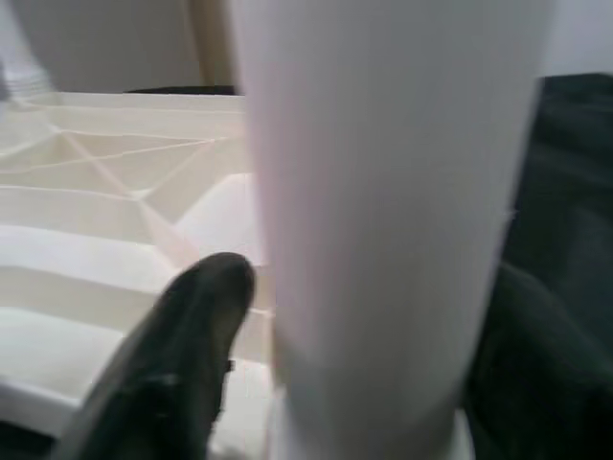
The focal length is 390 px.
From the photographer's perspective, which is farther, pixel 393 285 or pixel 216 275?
pixel 216 275

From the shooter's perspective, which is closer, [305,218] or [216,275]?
[305,218]

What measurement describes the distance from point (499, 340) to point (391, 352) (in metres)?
0.020

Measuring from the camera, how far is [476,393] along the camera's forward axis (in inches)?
2.57

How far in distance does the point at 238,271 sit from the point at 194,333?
22 millimetres

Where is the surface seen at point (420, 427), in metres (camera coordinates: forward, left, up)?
(0.066, -0.019, -0.035)

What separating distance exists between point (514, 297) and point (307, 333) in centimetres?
3.5

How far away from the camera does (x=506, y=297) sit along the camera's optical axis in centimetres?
6.5

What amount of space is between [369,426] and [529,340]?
0.030 m

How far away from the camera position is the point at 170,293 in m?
0.072

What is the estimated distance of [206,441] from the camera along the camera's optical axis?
0.063m

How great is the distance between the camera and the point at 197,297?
0.070 meters

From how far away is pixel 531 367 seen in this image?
0.196ft

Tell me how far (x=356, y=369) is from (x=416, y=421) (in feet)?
0.052

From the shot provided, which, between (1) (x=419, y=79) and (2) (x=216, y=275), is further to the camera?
(2) (x=216, y=275)

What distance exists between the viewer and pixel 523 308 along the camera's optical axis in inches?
2.48

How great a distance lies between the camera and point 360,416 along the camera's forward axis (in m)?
0.065

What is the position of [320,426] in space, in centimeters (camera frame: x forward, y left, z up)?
(6.9, -0.2, -3.6)

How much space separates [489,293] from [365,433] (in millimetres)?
32

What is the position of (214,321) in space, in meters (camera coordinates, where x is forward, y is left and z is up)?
(0.069, 0.016, -0.017)

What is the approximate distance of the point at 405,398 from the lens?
62mm
